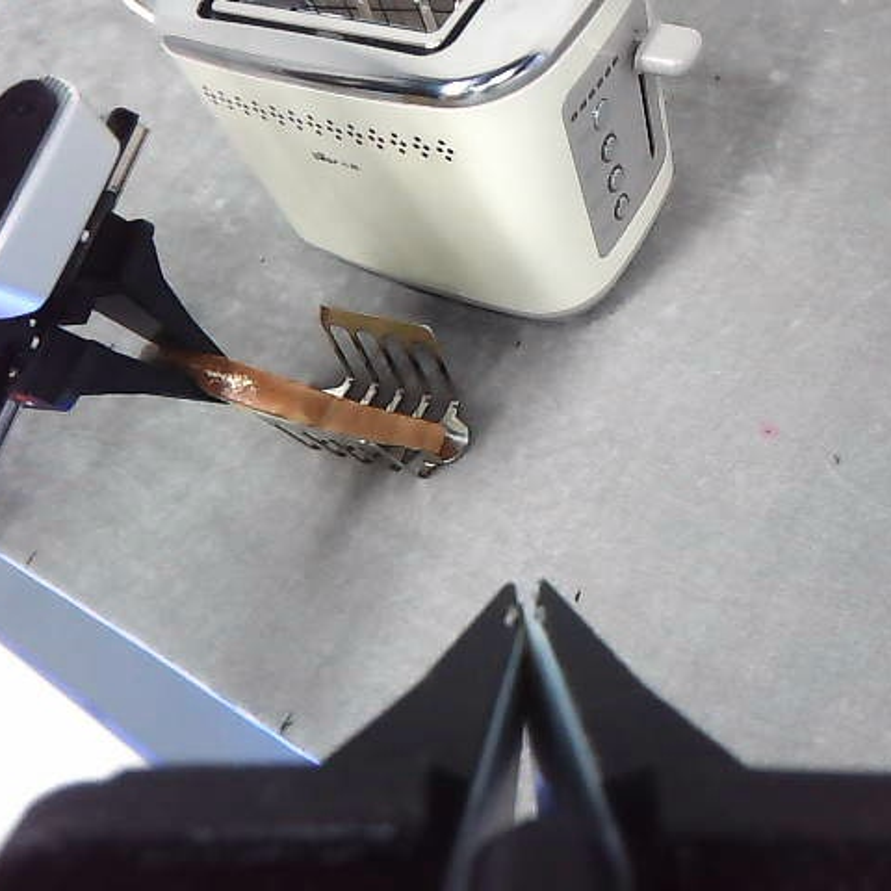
Input: what's the side-to-side gap from the fingers to the bread at pixel 318,414
Give it in cm.
Output: left: 9.3
Input: what depth is the toaster at pixel 459,167 at
Give it in cm. Number only.
Output: 39.0
Input: What's the left-right separation from the fingertips to the toaster at pixel 459,167 in cm?
Output: left: 3.2
Input: Need depth of the bread at pixel 318,414 from the camera. Give it in cm. Number only.
Output: 37.2
